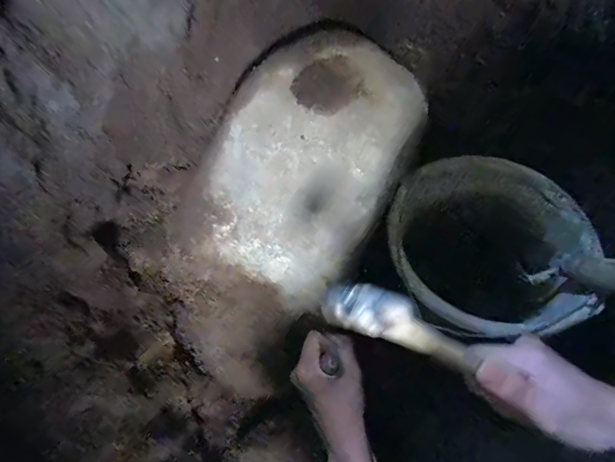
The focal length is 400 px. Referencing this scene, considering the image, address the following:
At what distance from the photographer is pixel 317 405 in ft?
1.364

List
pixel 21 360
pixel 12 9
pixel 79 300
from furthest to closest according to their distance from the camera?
pixel 79 300 → pixel 21 360 → pixel 12 9

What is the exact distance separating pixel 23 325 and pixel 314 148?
1.040ft

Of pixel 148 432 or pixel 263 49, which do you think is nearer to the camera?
pixel 148 432

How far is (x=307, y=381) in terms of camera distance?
1.392 feet

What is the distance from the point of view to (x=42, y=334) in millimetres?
372

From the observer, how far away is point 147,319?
47.8 centimetres

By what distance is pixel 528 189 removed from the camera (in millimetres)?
512

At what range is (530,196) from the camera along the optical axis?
51.1 cm

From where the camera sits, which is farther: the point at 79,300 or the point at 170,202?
the point at 170,202

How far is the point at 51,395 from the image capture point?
36.9 centimetres

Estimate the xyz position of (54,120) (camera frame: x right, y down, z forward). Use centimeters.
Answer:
(-22.2, -9.7, 35.3)

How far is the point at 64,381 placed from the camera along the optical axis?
38.1 cm

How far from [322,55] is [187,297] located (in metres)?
0.331

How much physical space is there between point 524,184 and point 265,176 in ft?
1.084

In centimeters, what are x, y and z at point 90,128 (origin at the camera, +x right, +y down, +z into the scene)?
(-20.5, -9.7, 38.1)

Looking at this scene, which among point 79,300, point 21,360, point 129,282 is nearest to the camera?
point 21,360

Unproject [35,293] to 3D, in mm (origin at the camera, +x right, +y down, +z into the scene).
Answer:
(-248, 57, 367)

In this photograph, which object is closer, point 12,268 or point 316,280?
point 12,268

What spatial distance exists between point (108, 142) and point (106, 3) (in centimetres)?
12.3

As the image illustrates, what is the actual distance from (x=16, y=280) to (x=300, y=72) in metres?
0.337

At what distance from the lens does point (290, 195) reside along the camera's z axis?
442mm

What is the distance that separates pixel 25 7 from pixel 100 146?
0.122m
